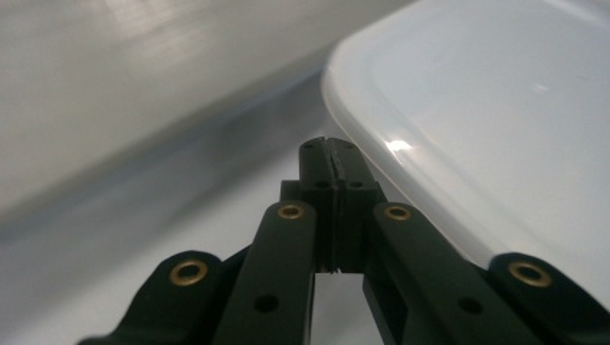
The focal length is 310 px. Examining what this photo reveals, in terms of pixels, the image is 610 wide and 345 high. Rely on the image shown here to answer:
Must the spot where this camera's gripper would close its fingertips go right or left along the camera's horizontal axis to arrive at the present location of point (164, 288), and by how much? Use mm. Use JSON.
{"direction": "left", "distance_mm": 30}

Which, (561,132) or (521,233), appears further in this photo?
(561,132)

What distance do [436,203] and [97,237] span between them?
0.155 m

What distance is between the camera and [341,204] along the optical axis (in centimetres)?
8.6

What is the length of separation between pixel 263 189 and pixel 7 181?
0.349 feet

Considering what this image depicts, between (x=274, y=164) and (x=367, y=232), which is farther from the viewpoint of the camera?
(x=274, y=164)

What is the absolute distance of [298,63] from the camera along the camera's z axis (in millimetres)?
177

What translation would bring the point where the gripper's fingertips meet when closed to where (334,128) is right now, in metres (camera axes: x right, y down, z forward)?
(0.011, -0.019, 0.061)

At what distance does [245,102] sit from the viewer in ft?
0.559

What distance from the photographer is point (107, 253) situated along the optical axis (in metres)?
0.131

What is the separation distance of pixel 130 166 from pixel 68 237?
3.9 cm

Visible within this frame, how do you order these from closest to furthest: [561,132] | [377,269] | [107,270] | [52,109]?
[377,269] → [107,270] → [52,109] → [561,132]

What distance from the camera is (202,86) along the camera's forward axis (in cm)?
16.0

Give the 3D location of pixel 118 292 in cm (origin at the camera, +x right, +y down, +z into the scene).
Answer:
(-7.5, 4.8, 12.4)

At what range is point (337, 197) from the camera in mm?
87

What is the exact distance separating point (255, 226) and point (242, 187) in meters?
0.021

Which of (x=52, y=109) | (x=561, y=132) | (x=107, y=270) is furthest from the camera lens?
(x=561, y=132)

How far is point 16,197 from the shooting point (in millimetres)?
126

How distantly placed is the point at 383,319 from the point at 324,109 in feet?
0.413

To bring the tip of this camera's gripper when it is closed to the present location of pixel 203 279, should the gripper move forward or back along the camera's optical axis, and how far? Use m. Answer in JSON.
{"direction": "back", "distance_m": 0.048}

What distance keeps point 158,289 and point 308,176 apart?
0.163ft

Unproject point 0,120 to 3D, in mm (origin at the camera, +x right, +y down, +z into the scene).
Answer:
(-142, -25, 144)

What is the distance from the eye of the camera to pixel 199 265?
0.063 m

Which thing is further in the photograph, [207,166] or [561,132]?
[561,132]

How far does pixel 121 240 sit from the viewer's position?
0.441ft

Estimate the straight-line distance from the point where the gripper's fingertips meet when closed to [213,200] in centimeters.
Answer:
6.4

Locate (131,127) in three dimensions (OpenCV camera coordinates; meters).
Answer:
(-0.081, -0.021, 0.146)
